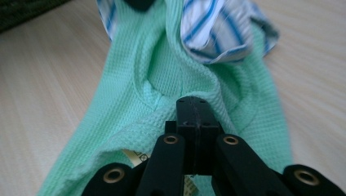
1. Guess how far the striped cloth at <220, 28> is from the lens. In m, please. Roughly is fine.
0.09 m
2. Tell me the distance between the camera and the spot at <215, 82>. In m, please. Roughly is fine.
0.10 m
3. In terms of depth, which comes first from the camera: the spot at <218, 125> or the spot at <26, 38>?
the spot at <218, 125>
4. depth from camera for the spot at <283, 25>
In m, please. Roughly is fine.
0.18 m
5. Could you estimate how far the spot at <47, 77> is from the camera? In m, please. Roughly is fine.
0.18 m
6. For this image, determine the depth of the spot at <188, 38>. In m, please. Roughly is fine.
0.10 m
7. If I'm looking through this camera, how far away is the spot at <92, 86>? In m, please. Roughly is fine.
0.17 m
